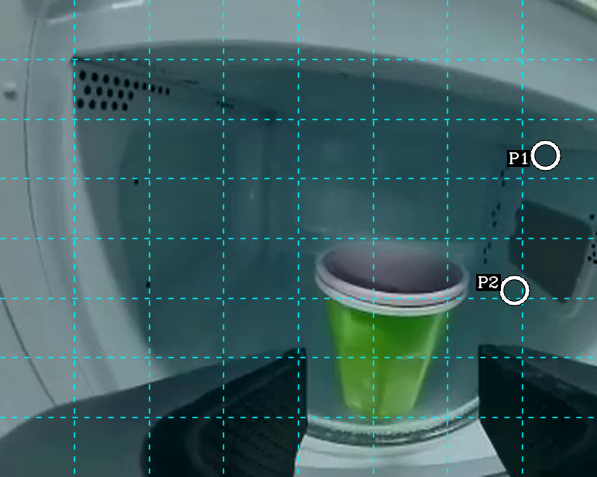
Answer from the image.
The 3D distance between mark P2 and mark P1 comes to 0.147 m.
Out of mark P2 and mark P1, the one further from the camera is mark P2.
